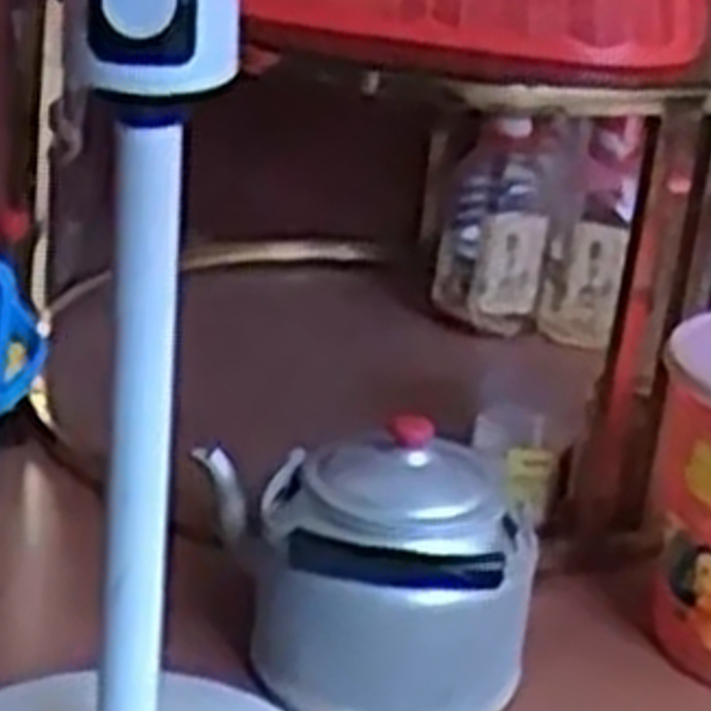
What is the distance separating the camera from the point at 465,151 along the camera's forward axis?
6.646 ft

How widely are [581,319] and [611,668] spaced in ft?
1.846

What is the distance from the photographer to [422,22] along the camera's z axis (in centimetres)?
138.3

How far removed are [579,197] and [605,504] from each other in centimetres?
49.6

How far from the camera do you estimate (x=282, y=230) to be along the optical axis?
2.112m

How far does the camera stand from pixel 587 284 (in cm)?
194.5

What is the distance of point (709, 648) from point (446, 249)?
29.18 inches

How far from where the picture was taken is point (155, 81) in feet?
3.048

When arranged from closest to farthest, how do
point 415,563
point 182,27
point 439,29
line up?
point 182,27 < point 415,563 < point 439,29

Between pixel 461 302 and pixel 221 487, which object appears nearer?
pixel 221 487

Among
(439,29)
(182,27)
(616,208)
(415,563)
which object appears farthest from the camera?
(616,208)

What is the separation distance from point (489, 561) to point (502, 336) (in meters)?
0.738

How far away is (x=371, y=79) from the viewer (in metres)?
1.403

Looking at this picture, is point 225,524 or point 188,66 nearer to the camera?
point 188,66

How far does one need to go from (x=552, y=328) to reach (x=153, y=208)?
1.029 m

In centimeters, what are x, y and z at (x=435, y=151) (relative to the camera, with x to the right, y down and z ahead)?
(9.6, -24.6, 207.7)

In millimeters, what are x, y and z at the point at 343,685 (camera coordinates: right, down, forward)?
(-8, 246, 1323)

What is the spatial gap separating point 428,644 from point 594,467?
0.332 meters

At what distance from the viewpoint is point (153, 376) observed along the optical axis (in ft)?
3.450

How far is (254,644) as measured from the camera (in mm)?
1363

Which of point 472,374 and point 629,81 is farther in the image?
point 472,374

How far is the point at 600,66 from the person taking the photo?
4.530 ft

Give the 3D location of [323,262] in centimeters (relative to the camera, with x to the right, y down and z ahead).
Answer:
(-3.8, -11.2, 209.4)
